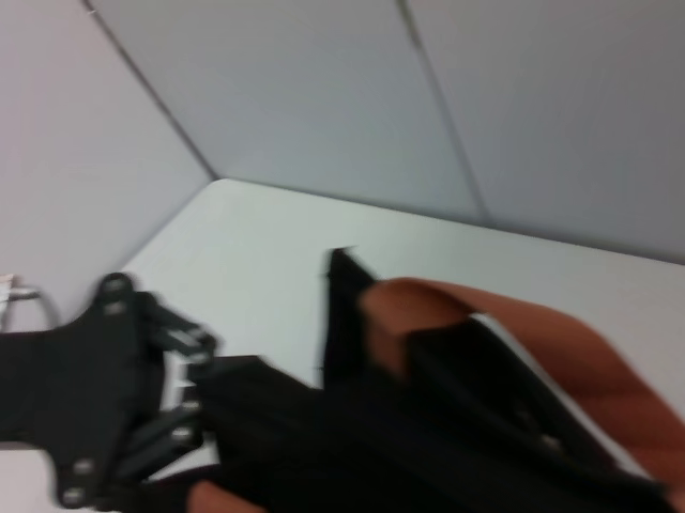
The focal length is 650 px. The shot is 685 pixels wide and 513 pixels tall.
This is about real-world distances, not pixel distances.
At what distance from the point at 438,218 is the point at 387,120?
11.3cm

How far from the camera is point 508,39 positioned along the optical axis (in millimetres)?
380

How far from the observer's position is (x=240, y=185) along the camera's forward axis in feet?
2.49

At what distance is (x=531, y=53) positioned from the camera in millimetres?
379

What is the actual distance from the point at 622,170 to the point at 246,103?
0.35m

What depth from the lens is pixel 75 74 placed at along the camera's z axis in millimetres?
672

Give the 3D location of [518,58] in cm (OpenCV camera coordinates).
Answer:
(10.0, -11.9, 38.6)

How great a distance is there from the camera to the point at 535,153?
44.2cm

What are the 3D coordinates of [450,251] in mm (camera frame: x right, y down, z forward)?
(82, -5, 529)

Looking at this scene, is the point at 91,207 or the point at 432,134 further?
the point at 91,207

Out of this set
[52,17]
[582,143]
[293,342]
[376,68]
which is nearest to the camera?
[582,143]

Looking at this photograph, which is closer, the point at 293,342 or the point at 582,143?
the point at 582,143

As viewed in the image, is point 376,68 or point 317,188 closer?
point 376,68

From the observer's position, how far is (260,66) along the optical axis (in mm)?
556

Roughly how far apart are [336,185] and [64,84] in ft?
0.98

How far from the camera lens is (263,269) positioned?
0.62 meters

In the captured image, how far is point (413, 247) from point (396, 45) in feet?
0.58

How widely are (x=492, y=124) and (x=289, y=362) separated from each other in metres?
0.24

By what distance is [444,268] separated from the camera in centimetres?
51.8

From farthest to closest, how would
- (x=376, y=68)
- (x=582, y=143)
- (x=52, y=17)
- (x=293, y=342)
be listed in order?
(x=52, y=17), (x=293, y=342), (x=376, y=68), (x=582, y=143)

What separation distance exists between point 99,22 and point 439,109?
0.41 metres

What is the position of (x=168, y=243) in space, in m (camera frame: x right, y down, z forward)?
(-0.207, -0.017, 0.742)

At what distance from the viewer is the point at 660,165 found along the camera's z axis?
0.39 meters
